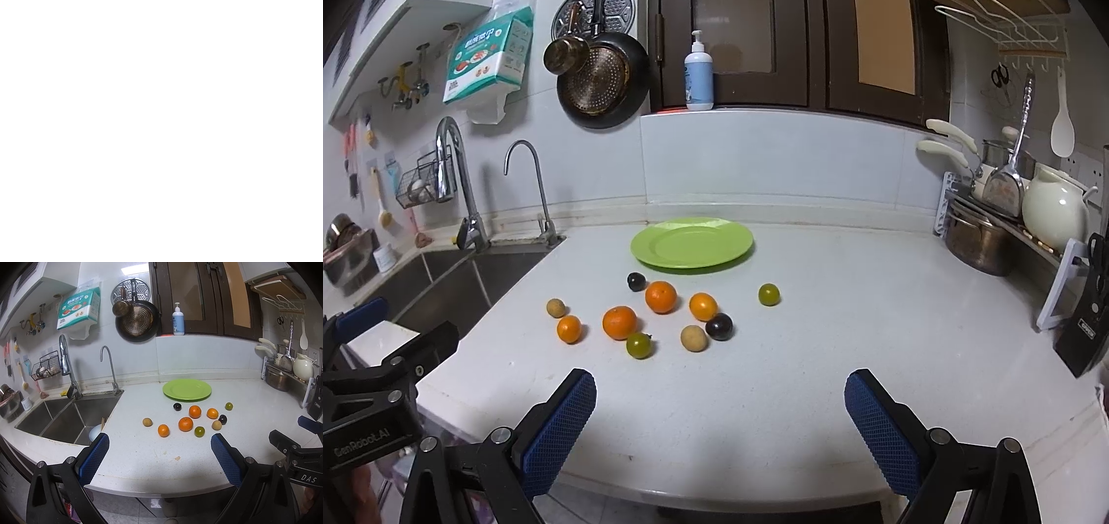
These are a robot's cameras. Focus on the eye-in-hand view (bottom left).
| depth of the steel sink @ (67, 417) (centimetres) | 54 |
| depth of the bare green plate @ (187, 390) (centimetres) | 55 |
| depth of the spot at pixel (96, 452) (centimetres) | 8 |
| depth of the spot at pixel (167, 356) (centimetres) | 62 |
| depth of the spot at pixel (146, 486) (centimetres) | 20 |
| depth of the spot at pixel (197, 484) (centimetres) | 19 |
